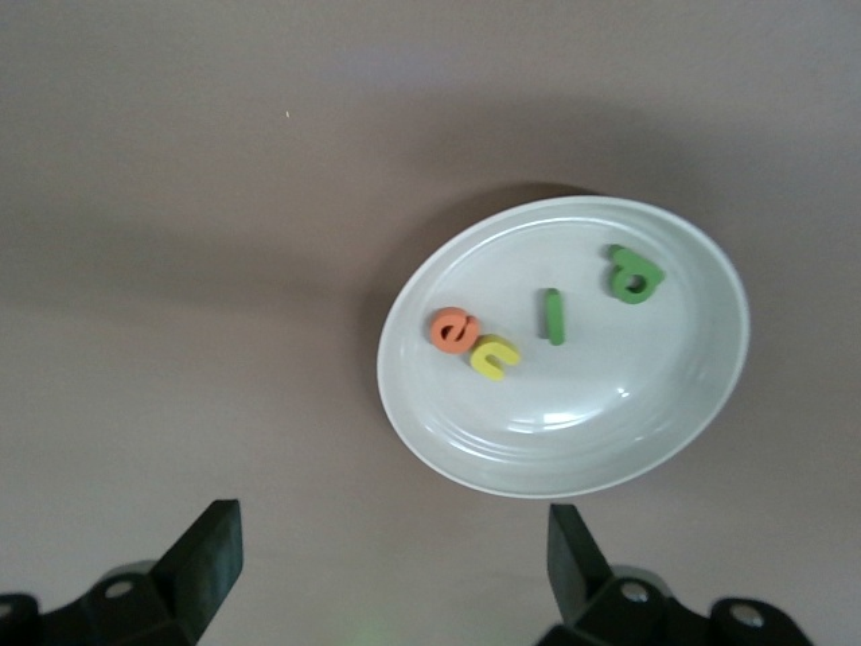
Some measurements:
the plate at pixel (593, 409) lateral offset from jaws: right: 0.11 m
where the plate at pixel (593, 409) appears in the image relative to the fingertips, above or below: above
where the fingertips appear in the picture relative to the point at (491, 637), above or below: above
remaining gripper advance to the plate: 0.16 m
